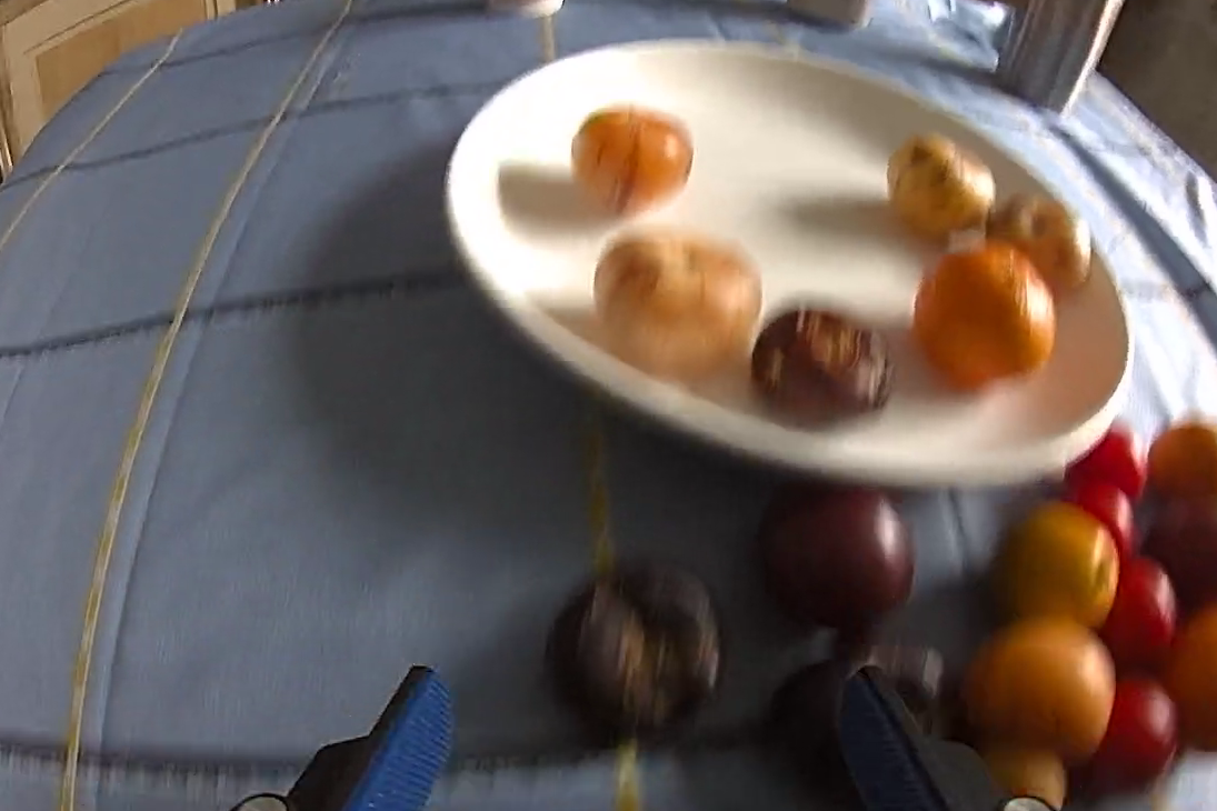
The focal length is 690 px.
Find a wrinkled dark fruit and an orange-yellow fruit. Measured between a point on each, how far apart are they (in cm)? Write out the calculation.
Wrinkled dark fruit: pixel (638, 644), depth ≈ 14.7 cm
Orange-yellow fruit: pixel (1039, 684), depth ≈ 13.3 cm
Difference in the image plane ≈ 9.2 cm
Depth difference = 14.7 − 13.3 = 1.4 cm
Straight-line distance = √(difference in the image plane² + depth difference²) = √(9.2² + 1.4²) = 9.3 cm
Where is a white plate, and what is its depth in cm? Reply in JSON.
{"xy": [792, 138], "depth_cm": 28.1}
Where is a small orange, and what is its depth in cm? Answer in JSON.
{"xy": [984, 308], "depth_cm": 18.0}
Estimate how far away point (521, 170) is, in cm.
22.9
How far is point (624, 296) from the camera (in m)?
0.172
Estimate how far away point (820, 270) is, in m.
0.232
